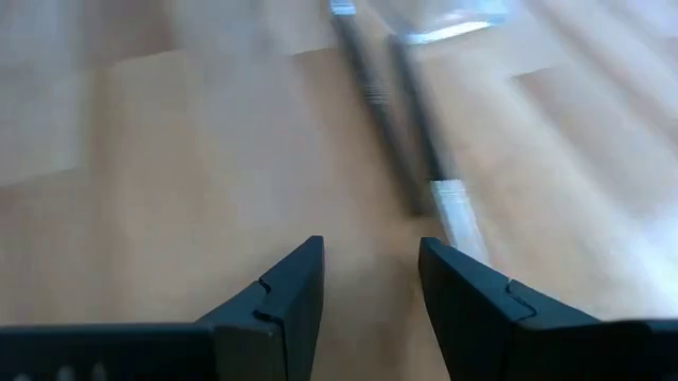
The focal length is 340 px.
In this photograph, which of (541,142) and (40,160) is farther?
(541,142)

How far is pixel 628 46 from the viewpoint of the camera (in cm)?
16.9

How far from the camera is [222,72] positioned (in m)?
0.132

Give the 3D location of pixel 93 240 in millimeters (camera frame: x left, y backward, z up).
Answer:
(73, -98, -14)

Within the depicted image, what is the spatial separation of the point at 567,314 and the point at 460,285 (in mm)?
22

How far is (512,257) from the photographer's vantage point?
4.37 inches

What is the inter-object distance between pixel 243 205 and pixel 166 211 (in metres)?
0.023

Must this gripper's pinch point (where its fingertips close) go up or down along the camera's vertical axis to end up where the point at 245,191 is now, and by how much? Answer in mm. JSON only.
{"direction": "up", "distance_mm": 19}

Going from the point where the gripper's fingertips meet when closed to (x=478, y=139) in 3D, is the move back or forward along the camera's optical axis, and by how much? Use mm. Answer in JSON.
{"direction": "forward", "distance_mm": 22}

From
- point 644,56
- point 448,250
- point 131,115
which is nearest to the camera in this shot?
point 448,250

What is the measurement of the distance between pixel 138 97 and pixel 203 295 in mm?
77

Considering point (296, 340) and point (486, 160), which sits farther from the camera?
point (486, 160)

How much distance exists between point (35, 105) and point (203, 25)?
0.219ft

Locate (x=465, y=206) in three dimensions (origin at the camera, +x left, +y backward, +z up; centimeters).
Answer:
(-4.1, -11.8, -0.5)

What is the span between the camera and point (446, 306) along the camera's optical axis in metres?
0.086

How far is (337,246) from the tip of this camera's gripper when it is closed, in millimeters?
13

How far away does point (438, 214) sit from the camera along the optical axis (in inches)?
4.53

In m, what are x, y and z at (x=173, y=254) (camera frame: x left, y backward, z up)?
(0.050, -0.099, -0.018)

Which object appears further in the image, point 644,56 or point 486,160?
point 644,56

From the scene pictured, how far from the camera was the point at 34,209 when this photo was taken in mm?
101

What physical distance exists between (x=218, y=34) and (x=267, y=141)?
0.057m

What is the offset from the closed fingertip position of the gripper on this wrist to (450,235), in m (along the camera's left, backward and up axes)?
(-0.024, -0.003, 0.004)

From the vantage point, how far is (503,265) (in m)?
0.110

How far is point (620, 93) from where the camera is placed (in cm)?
15.3

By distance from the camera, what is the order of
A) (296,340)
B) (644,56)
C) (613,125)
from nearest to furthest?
(296,340)
(613,125)
(644,56)

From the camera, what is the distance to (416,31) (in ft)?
0.511
